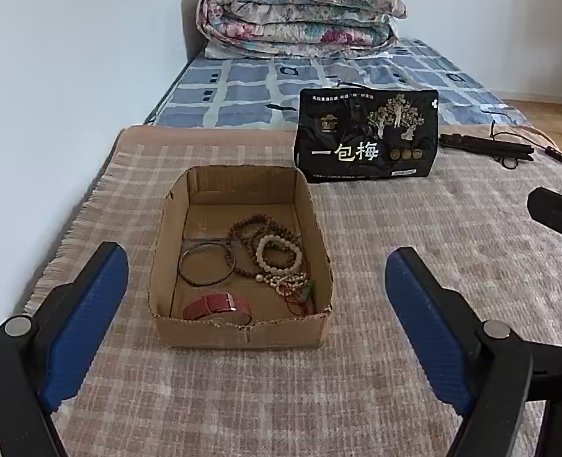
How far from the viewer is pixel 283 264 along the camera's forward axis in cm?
45.6

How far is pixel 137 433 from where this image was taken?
0.968 feet

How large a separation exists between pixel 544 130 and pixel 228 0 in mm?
1603

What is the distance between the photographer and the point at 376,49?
4.085 feet

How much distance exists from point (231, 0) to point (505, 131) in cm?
93.3

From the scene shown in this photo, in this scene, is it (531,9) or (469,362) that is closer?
(469,362)

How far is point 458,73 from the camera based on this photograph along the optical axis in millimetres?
1197

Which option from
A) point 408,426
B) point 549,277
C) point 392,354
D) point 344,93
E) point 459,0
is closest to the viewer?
point 408,426

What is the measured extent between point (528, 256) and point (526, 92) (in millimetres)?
1924

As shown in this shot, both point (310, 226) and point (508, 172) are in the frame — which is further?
point (508, 172)

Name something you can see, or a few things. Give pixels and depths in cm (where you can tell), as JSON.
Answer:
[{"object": "red watch strap", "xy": [217, 305], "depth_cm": 34.1}, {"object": "dark thin bangle", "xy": [206, 263]}, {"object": "black snack bag", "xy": [366, 144], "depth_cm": 58.5}, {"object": "folded floral quilt", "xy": [301, 13], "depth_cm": 115.0}, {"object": "shallow cardboard box", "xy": [245, 324]}]

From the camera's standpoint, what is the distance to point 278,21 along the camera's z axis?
3.800 feet

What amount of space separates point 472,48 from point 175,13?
1515 millimetres

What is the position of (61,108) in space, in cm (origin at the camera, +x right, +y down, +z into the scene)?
(-31.6, -16.0, 46.3)

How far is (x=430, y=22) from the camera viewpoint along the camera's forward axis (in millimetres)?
1577

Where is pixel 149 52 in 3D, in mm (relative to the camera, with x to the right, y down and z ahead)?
(-323, -421, 822)

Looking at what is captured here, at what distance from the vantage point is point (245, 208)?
0.542 metres

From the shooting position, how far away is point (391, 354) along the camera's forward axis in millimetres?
368
